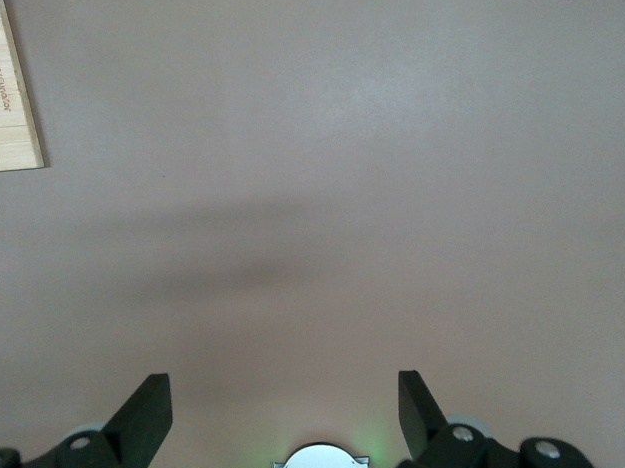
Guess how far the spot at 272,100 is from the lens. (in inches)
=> 22.8 inches
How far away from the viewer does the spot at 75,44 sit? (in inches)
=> 22.2 inches
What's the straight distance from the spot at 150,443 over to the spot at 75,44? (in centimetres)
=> 63.0 centimetres
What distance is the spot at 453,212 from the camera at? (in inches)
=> 24.2 inches
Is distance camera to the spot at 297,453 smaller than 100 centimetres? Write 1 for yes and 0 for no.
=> 1
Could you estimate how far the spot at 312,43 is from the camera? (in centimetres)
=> 56.1 centimetres
